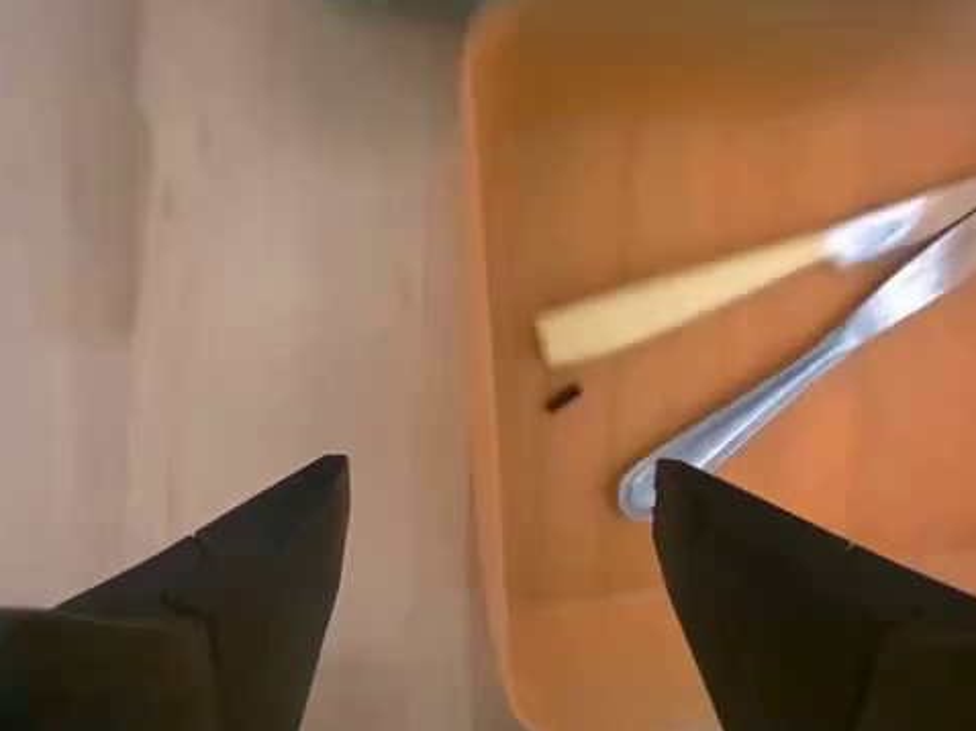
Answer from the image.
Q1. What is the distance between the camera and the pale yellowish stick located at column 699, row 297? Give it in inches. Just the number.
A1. 9

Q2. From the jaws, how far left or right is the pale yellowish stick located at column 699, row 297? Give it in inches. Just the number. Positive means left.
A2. -3

